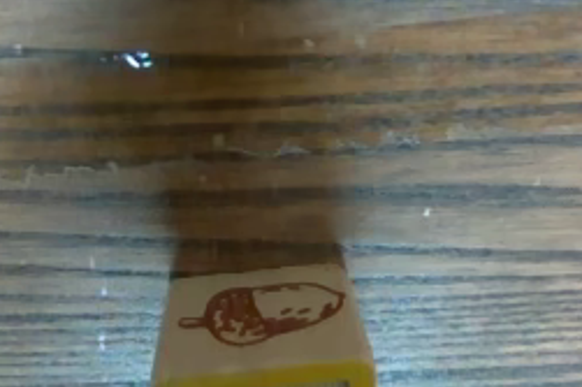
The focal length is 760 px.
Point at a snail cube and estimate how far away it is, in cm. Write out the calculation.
Pixel: (260, 348)
Edge pixels: (160, 340), (364, 338)
Size in pixels = sqrt((364 - 160)**2 + (340 - 338)**2) = 204 px
Actual size ~ 3.0 cm
Depth = focal length * actual size / size in pixels = 760 * 3.0 / 204 = 11.2 cm
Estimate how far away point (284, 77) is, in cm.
11.4
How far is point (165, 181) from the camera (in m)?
0.120
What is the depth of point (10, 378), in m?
0.135
